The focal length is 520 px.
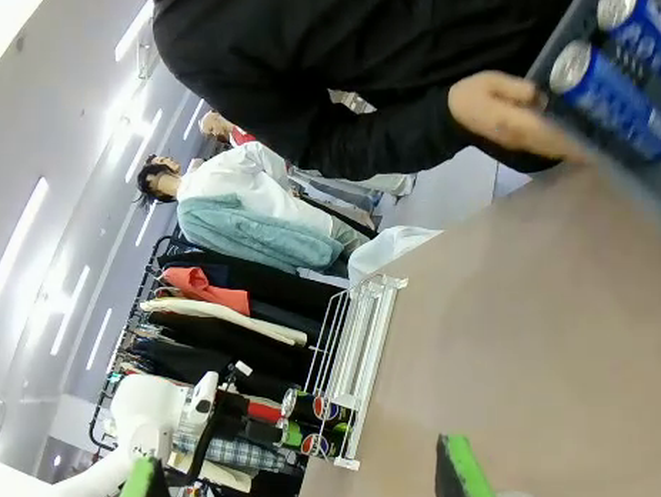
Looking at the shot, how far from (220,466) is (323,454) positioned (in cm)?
113.2

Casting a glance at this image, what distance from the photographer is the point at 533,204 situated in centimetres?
68.5

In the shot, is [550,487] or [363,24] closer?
[550,487]

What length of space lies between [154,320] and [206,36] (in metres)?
1.53

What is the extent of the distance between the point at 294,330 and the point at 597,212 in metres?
1.62

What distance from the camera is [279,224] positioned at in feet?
7.57

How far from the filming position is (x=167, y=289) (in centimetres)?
201.3

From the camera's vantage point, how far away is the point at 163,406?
0.84 metres

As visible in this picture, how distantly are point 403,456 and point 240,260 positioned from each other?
62.72 inches

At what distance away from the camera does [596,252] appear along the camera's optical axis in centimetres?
52.6

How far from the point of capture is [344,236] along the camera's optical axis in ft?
8.09

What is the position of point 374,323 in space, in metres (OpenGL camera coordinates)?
(0.092, -0.154, -1.059)

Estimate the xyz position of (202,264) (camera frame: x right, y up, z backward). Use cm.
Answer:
(-54.4, -6.7, -214.6)

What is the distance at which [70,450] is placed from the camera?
14.377 ft

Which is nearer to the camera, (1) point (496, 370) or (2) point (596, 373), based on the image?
(2) point (596, 373)

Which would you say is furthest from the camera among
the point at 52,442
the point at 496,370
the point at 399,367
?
the point at 52,442

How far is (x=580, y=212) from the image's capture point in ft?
1.90

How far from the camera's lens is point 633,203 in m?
0.49

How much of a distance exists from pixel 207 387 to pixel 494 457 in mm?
510

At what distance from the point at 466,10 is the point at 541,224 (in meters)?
0.29

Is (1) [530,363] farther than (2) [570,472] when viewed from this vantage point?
Yes

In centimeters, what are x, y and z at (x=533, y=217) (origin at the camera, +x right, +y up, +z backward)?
(27.8, 4.4, -67.3)

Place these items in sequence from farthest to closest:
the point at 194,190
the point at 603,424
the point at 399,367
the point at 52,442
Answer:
1. the point at 52,442
2. the point at 194,190
3. the point at 399,367
4. the point at 603,424
